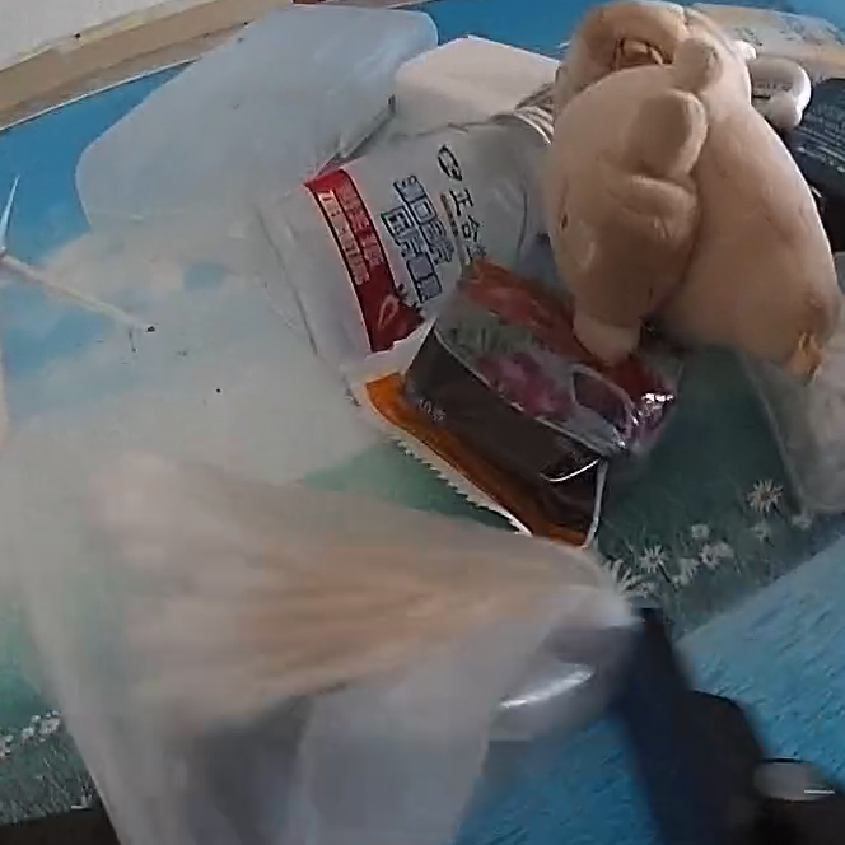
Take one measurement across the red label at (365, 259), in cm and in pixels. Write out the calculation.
True size ≈ 3.8 cm
Opposite edges: (330, 170), (398, 340)
Size in the image = √((398 − 330)² + (340 − 170)²) = 183 px
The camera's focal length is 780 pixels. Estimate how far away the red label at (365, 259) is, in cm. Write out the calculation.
Depth = focal length × true size / size in the image = 780 × 3.8 / 183 = 16.2 cm
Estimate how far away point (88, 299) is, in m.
0.185
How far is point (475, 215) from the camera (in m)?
0.164
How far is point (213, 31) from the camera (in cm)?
147.0
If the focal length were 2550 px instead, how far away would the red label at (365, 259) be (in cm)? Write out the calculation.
Depth = focal length × true size / size in the image = 2550 × 3.8 / 183 = 53.0 cm
